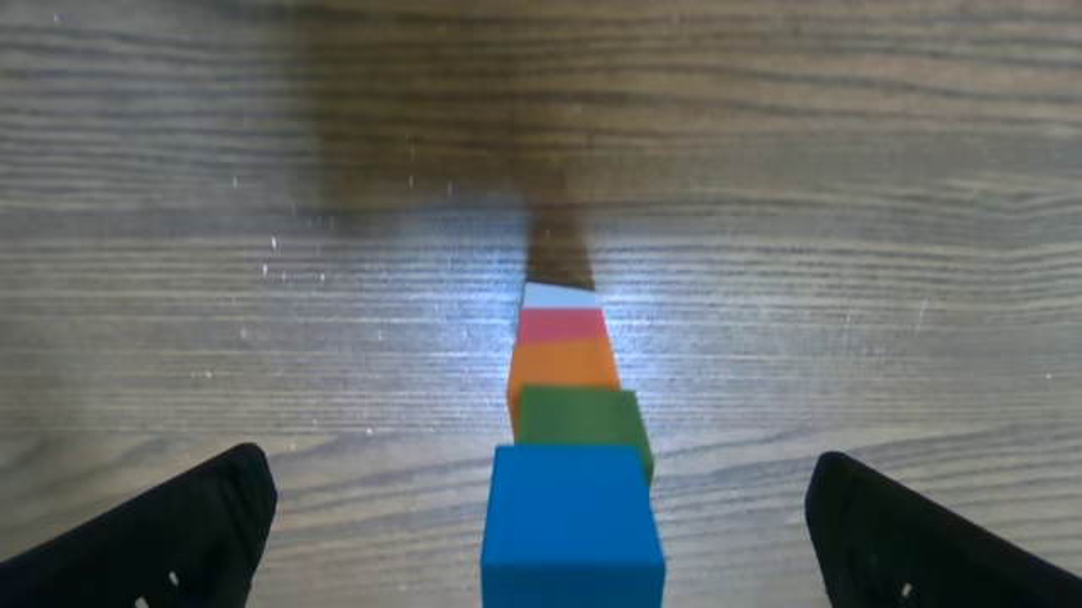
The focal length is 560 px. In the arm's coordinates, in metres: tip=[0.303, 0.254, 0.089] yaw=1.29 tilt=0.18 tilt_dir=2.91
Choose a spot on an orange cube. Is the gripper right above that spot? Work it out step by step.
Orange cube: at (563, 365)
Spot straight below the gripper: (540, 479)
Error right in the image ≈ 0.005 m
Error up in the image ≈ 0.006 m
Image right, in the arm's axes = (cos(yaw), sin(yaw)) = (cos(1.29), sin(1.29)) = (0.277, 0.961)
Image up, in the arm's axes = (-sin(yaw), cos(yaw)) = (-0.961, 0.277)
Move = error right * image right + error up * image up = 0.005 * (0.277, 0.961) + 0.006 * (-0.961, 0.277) = (-0.004, 0.006) m
Goal = tip + move = (0.303, 0.254) + (-0.004, 0.006) = (0.299, 0.260) m
Distance to move = sqrt((-0.004)^2 + 0.006^2) = 0.007 m
Lined up (within 0.02 m)? 0.007 < 0.02, so yes
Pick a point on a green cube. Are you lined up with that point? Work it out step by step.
Green cube: at (584, 419)
Spot straight below the gripper: (540, 479)
Error right in the image ≈ 0.008 m
Error up in the image ≈ 0.003 m
Image right, in the arm's axes = (cos(yaw), sin(yaw)) = (cos(1.29), sin(1.29)) = (0.277, 0.961)
Image up, in the arm's axes = (-sin(yaw), cos(yaw)) = (-0.961, 0.277)
Move = error right * image right + error up * image up = 0.008 * (0.277, 0.961) + 0.003 * (-0.961, 0.277) = (-0.001, 0.009) m
Goal = tip + move = (0.303, 0.254) + (-0.001, 0.009) = (0.302, 0.263) m
Distance to move = sqrt((-0.001)^2 + 0.009^2) = 0.009 m
Lined up (within 0.02 m)? 0.009 < 0.02, so yes
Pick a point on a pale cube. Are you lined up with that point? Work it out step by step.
Pale cube: at (560, 296)
Spot straight below the gripper: (540, 479)
Error right in the image ≈ 0.004 m
Error up in the image ≈ 0.004 m
Image right, in the arm's axes = (cos(yaw), sin(yaw)) = (cos(1.29), sin(1.29)) = (0.277, 0.961)
Image up, in the arm's axes = (-sin(yaw), cos(yaw)) = (-0.961, 0.277)
Move = error right * image right + error up * image up = 0.004 * (0.277, 0.961) + 0.004 * (-0.961, 0.277) = (-0.003, 0.005) m
Goal = tip + move = (0.303, 0.254) + (-0.003, 0.005) = (0.300, 0.259) m
Distance to move = sqrt((-0.003)^2 + 0.005^2) = 0.006 m
Lined up (within 0.02 m)? 0.006 < 0.02, so yes
